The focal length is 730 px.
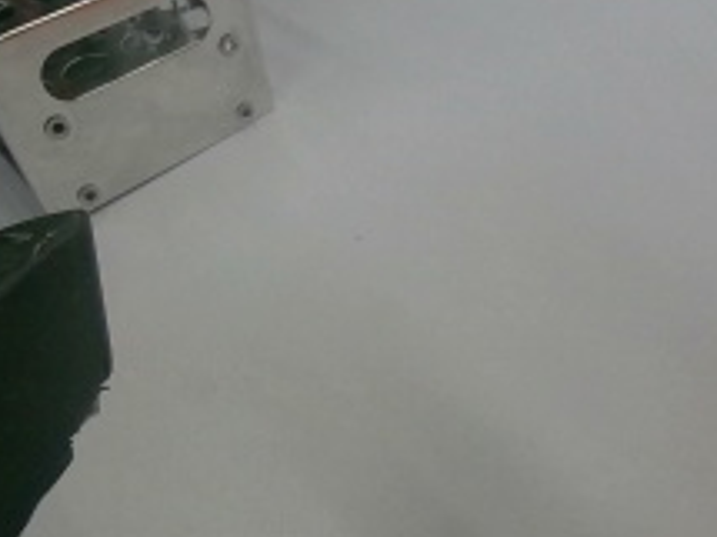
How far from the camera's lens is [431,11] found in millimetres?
348

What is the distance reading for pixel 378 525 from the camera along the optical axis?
182 mm

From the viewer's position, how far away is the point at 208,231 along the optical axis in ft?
0.86

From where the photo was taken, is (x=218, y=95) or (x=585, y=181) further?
(x=218, y=95)

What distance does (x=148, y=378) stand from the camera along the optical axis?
0.22 meters

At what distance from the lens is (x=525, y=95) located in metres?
0.29

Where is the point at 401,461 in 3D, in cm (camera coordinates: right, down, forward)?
(1.2, 5.1, 19.3)

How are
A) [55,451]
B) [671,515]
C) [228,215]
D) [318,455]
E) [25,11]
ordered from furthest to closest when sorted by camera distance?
1. [228,215]
2. [25,11]
3. [318,455]
4. [671,515]
5. [55,451]

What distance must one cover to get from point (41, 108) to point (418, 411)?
0.521 feet

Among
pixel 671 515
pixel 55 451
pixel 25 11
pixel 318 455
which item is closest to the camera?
pixel 55 451

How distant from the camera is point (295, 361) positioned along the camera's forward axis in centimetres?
21.9

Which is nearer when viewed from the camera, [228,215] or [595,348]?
[595,348]

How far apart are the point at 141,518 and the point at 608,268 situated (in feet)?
0.50

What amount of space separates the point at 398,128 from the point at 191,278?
102 mm

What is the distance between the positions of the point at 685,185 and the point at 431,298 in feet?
0.33

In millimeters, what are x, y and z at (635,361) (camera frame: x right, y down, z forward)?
(78, 26, 202)

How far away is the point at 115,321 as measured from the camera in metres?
0.24

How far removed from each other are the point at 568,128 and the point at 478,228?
65 millimetres

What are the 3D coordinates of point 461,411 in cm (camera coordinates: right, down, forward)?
(2.9, 3.9, 20.0)

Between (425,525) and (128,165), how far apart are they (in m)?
0.17

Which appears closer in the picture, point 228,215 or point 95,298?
point 95,298

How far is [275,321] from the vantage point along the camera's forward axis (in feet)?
0.76

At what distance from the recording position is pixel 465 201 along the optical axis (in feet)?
0.84
